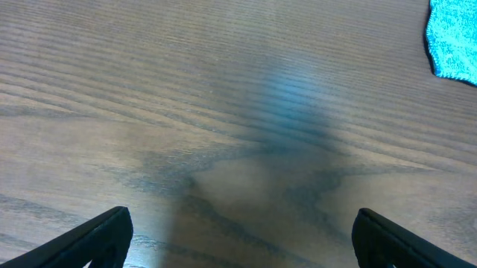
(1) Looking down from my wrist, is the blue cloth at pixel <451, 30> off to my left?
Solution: no
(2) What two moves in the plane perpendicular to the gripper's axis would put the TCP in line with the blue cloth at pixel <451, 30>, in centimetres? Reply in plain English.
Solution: The in-plane displacement from the gripper axis to the blue cloth at pixel <451, 30> amounts to 20.0 centimetres right and 6.1 centimetres up.
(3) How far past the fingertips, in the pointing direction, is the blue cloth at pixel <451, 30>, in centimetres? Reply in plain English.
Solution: The forward distance from the fingertips along the gripper's axis to the blue cloth at pixel <451, 30> is 17.7 centimetres.
